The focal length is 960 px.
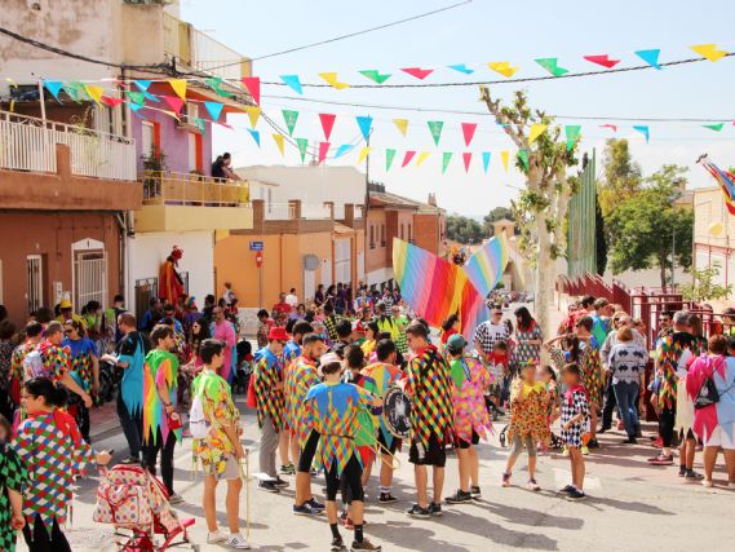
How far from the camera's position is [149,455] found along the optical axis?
29.4 ft

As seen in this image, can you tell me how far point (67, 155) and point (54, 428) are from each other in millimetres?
9712

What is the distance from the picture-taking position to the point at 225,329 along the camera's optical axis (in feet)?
47.7

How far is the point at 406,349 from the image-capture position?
50.3 ft

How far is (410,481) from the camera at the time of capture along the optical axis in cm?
1001

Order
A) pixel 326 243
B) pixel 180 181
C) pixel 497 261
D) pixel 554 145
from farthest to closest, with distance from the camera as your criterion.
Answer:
1. pixel 326 243
2. pixel 554 145
3. pixel 180 181
4. pixel 497 261

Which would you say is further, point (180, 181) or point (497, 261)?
point (180, 181)

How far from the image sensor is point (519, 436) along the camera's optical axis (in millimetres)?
9584

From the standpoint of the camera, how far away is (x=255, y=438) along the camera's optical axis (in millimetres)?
12577

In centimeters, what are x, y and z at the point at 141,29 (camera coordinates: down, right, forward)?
(-494, -452, 1916)

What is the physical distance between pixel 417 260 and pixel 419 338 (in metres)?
7.70

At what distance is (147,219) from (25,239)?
417 centimetres

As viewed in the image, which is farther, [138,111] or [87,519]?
[138,111]

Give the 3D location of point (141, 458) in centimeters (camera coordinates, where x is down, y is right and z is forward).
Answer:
(186, -231, 978)

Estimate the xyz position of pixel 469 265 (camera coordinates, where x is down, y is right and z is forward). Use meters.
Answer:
(-0.18, 1.79, 16.93)

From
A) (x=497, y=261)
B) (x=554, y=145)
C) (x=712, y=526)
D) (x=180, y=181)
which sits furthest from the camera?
(x=554, y=145)

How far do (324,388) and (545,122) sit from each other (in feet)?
58.8

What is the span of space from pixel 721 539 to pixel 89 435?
786 centimetres

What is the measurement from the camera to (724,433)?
9.47 m

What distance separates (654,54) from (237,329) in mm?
11450

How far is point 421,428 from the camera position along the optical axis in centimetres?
849

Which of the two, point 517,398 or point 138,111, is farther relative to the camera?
point 138,111

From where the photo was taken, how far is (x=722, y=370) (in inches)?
372
